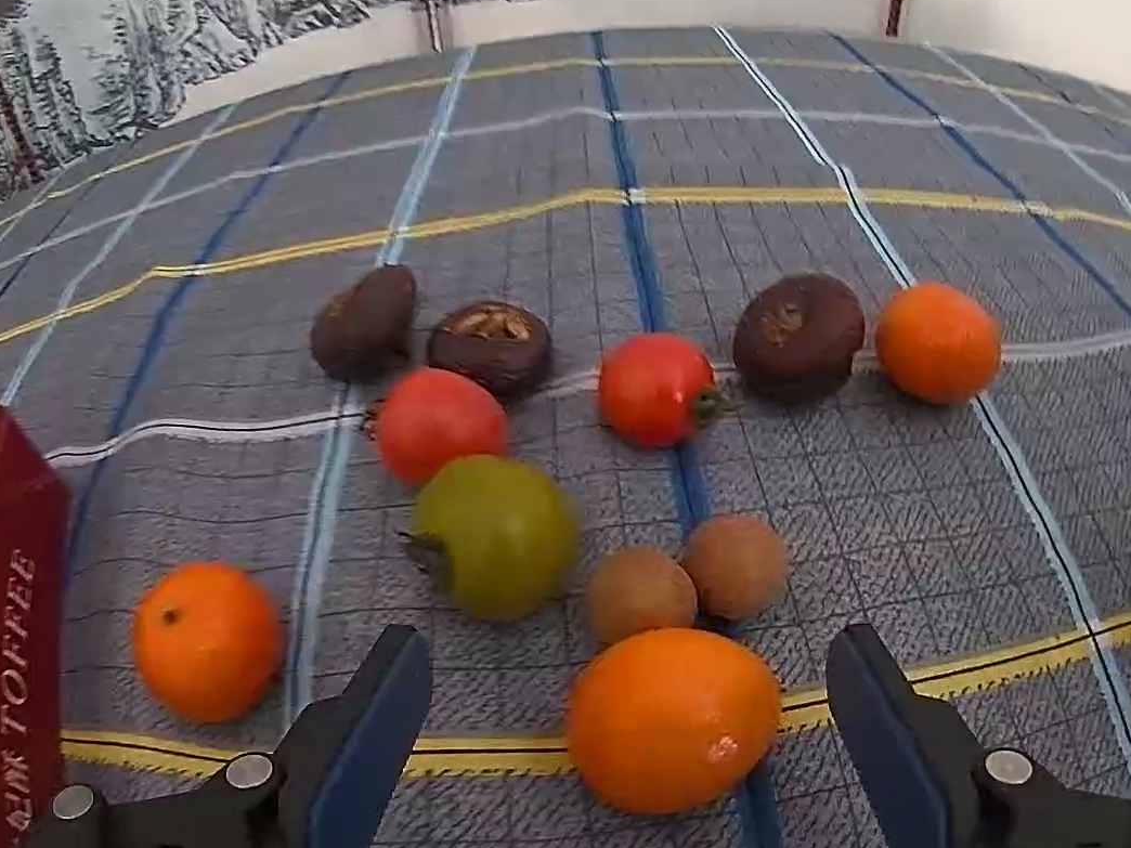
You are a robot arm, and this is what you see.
Operator: Rejecting the object shown higher in the frame, which of the green fruit at pixel (x=495, y=527) or the large orange at pixel (x=670, y=718) would be chosen?
Robot: the large orange
Operator: Suppose a bug flipped the camera feed horizontally. Would the green fruit at pixel (x=495, y=527) then show up to the right or left of the large orange at pixel (x=670, y=718)?
Robot: right
Operator: If this photo were rotated a quarter turn counterclockwise, would the green fruit at pixel (x=495, y=527) end up above or below the large orange at pixel (x=670, y=718)?
Robot: below
